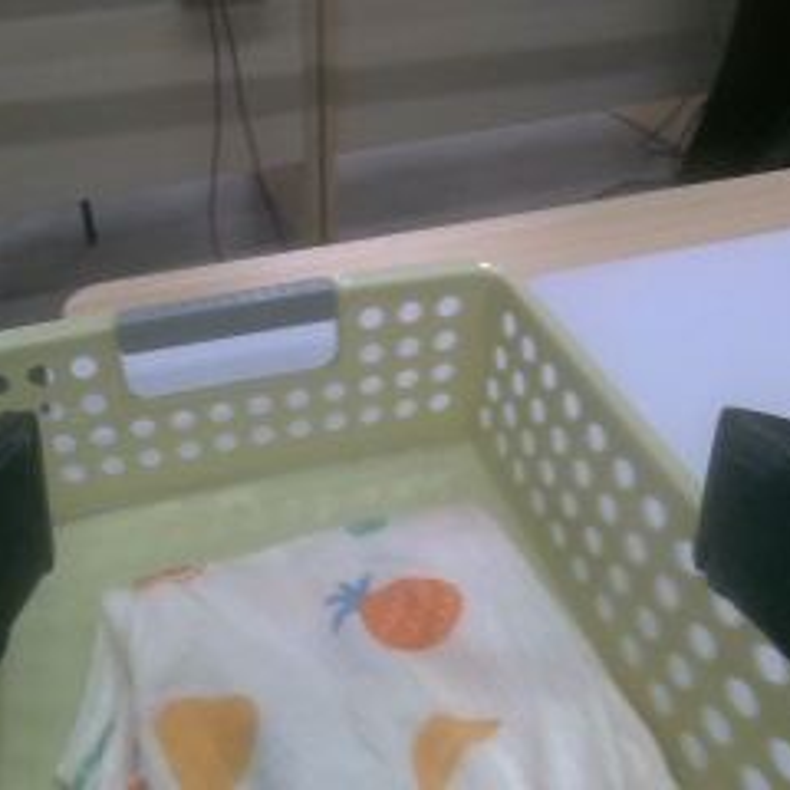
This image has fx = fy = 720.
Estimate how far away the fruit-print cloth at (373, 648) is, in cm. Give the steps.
Physical size ≈ 15.4 cm
Endpoints: (97, 648), (587, 648)
Size in pixels = 587 − 97 = 490 px
Depth = focal length × physical size / size in pixels = 720 × 15.4 / 490 = 22.6 cm
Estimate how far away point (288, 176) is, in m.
1.579
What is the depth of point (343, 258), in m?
0.456
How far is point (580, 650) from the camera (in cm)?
20.4
